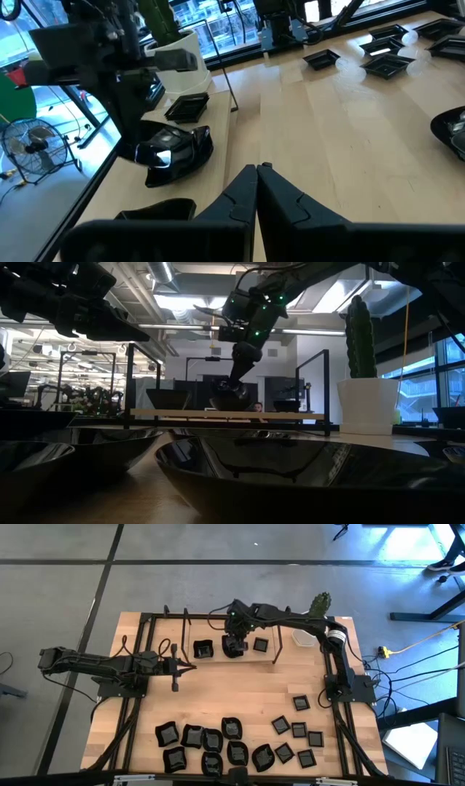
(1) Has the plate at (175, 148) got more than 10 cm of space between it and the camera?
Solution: yes
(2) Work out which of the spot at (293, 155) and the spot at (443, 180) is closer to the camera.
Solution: The spot at (443, 180) sits closer.
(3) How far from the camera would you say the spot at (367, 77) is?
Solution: I'd estimate 43.8 cm.
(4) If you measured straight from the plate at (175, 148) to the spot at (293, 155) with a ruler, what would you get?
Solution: 16.7 cm or so.
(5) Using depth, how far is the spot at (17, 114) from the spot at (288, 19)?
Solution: Roughly 293.1 cm in a straight line.
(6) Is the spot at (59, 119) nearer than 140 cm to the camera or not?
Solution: no
